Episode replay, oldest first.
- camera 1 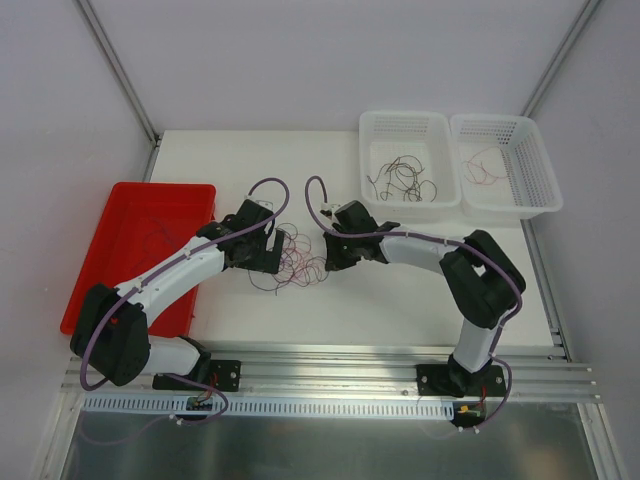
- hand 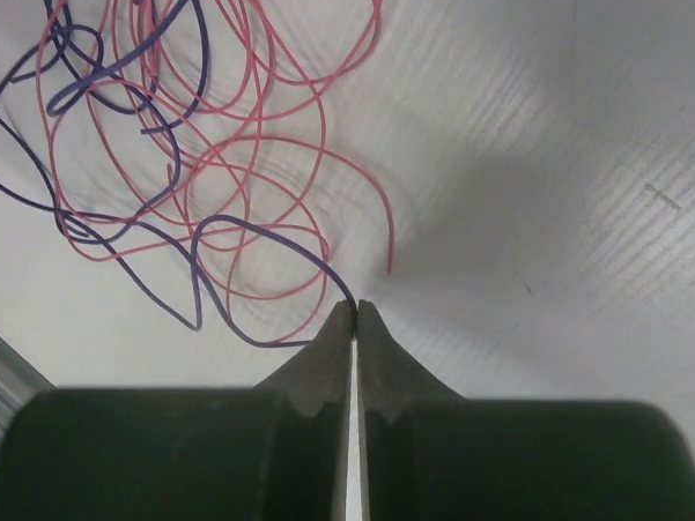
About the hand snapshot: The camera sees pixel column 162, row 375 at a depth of 23.0 cm.
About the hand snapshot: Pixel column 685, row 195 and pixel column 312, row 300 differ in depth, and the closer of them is pixel column 685, row 195.
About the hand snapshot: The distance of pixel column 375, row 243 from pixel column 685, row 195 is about 9.3 cm.
